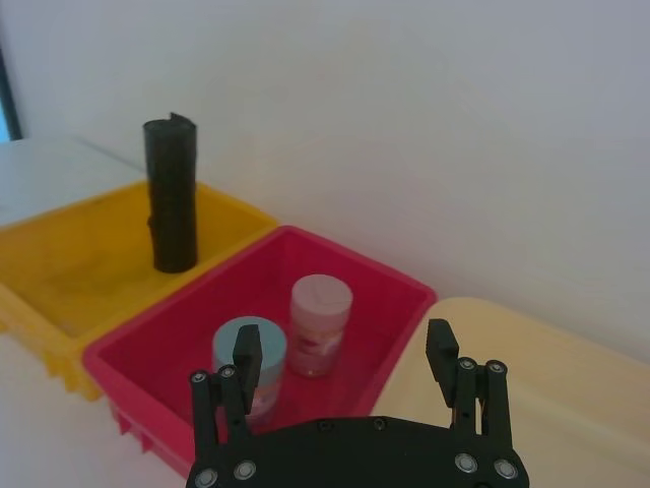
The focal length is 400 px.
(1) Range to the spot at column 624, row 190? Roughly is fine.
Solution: 13in
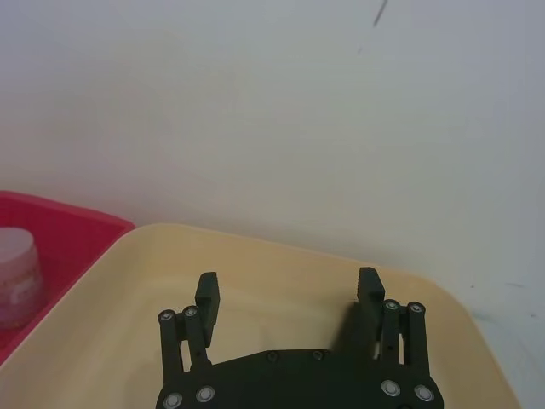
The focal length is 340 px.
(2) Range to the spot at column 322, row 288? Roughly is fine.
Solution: 14in
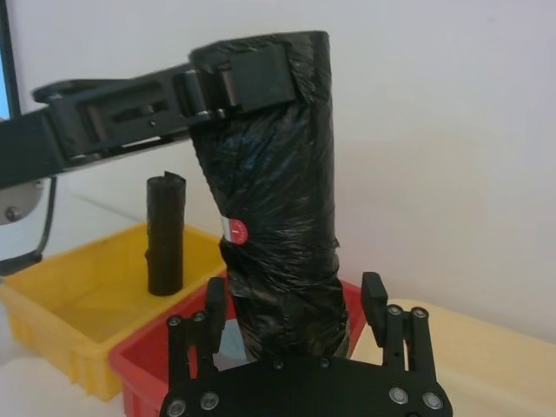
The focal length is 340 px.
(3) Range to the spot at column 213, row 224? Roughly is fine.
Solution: 22in
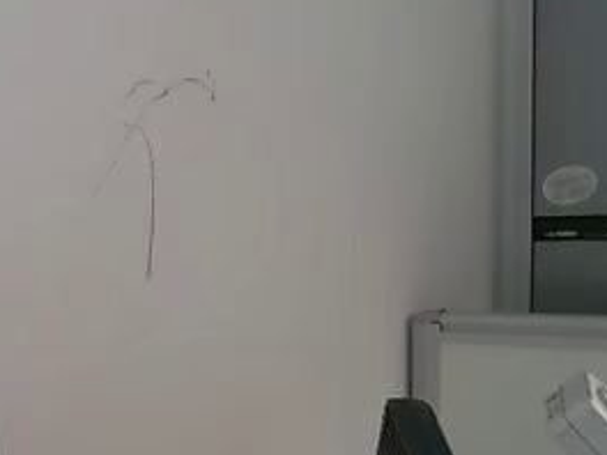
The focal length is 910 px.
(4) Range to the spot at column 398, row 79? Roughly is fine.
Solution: 41in
